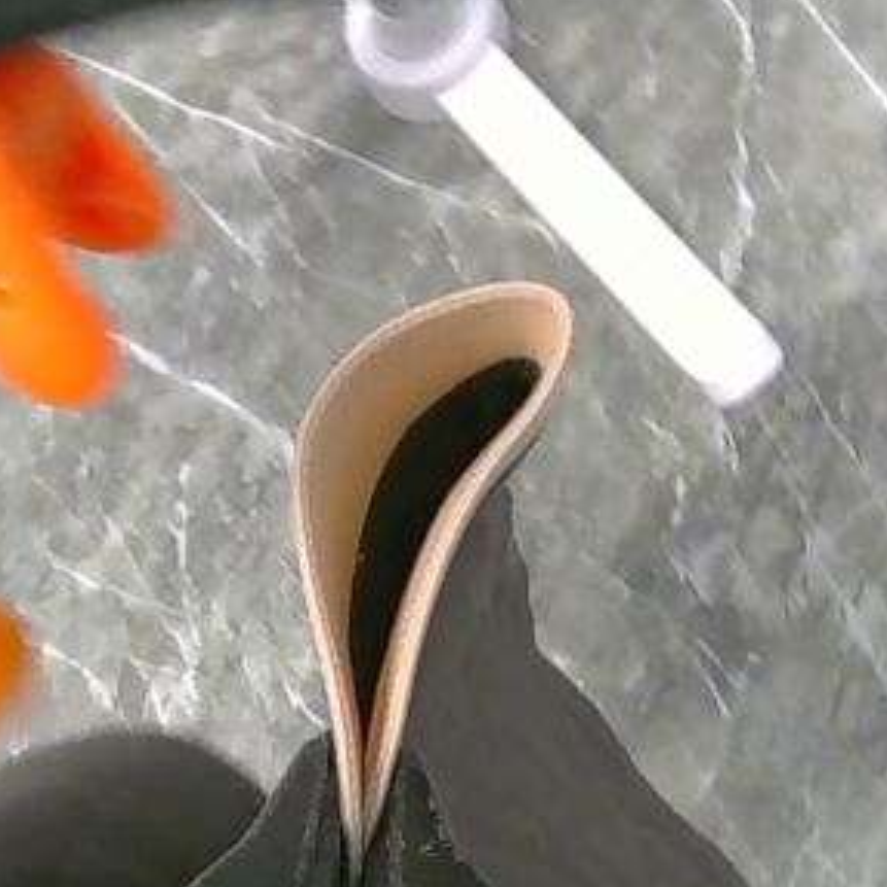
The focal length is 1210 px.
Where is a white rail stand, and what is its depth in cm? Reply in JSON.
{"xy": [437, 63], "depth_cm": 44.4}
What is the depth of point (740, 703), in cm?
43.0
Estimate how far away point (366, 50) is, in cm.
44.4
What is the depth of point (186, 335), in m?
0.488
